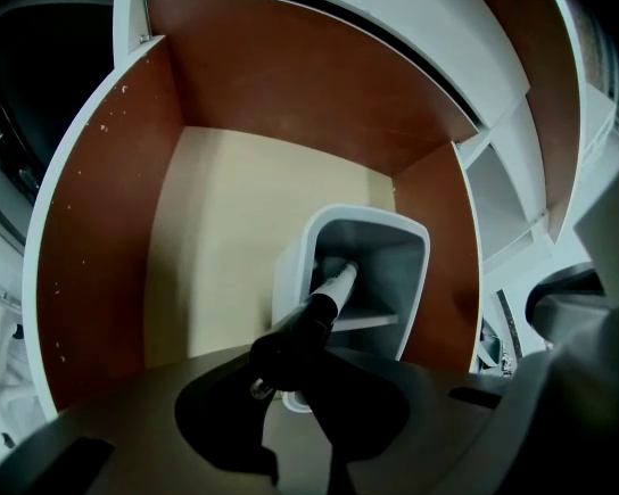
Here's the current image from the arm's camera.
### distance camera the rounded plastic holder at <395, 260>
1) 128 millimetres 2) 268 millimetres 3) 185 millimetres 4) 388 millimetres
1) 128 millimetres

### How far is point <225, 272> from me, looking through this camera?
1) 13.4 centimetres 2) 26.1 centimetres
1) 13.4 centimetres

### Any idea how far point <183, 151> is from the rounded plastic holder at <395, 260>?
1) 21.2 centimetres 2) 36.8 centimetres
1) 21.2 centimetres

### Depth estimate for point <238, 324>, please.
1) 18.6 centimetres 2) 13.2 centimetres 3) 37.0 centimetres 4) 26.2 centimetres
2) 13.2 centimetres

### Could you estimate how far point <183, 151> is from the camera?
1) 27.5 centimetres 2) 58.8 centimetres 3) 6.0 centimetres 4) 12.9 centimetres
4) 12.9 centimetres

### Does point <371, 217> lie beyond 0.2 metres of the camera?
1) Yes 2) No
2) No

